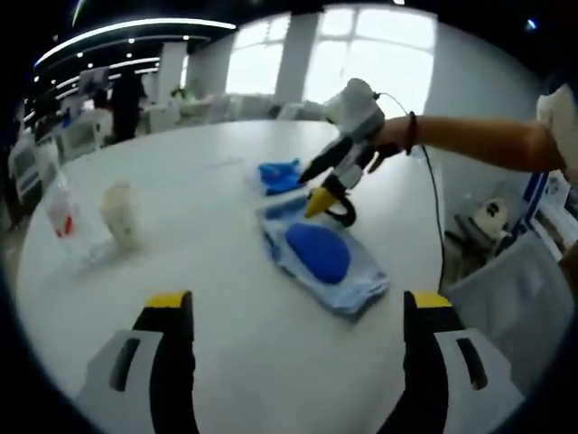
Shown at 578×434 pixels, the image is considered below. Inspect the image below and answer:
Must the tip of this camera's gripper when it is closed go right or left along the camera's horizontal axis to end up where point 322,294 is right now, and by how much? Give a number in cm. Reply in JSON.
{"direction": "right", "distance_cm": 3.2}

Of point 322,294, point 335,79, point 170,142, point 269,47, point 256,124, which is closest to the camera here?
point 322,294

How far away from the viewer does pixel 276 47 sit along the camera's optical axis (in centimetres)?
241.1

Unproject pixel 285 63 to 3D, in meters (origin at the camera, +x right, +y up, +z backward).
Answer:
(-0.180, 2.382, -2.415)

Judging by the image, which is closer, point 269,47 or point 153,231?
point 153,231

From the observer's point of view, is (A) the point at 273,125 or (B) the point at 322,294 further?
(A) the point at 273,125

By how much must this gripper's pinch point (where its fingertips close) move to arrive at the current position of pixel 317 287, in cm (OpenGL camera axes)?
(2.7, -3.8, -9.1)

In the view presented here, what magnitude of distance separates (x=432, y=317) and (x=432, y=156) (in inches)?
85.28

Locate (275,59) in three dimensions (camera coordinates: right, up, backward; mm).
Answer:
(-381, 2637, -2533)

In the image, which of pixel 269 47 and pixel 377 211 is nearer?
pixel 377 211

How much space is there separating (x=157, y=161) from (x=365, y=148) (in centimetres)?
55.3

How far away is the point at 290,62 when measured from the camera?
236.4 cm

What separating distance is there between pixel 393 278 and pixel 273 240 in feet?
0.616

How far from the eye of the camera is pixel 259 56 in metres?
2.690

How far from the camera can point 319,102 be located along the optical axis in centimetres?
242.8

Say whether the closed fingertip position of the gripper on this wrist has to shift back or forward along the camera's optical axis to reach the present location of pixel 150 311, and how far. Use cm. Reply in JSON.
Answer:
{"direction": "back", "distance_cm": 5.8}

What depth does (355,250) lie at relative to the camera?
27.6cm

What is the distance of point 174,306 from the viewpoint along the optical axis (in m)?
0.074

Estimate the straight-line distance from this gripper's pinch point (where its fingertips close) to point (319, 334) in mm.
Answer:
94

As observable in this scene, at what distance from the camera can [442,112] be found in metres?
1.452

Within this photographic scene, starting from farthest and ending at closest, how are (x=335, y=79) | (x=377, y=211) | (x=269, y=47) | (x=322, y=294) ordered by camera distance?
1. (x=269, y=47)
2. (x=335, y=79)
3. (x=377, y=211)
4. (x=322, y=294)

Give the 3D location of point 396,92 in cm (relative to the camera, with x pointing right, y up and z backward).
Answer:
(116.8, 140.8, -172.6)

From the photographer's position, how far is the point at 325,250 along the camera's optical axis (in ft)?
0.861

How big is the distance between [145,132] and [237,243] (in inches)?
121.42

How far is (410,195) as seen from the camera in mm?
538

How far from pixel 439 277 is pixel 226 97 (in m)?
2.832

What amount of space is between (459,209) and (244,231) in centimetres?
221.9
